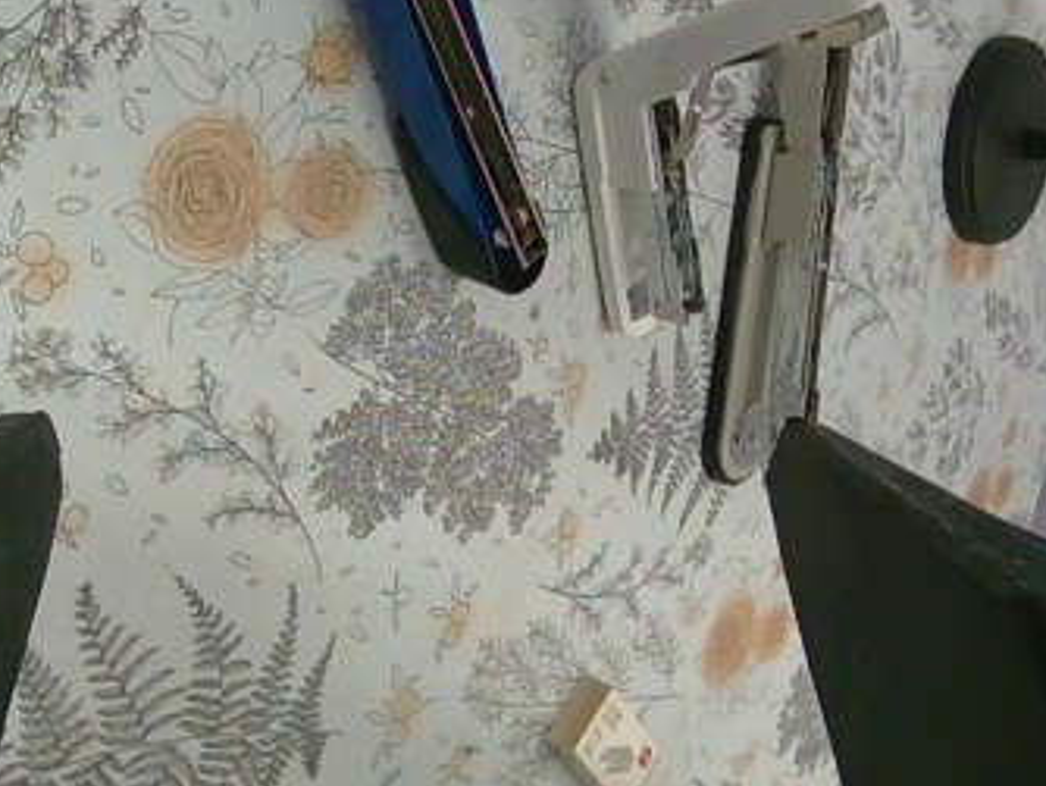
Operator: Jaw opening for the small white staple box, in millimeters? Number only.
Robot: 35
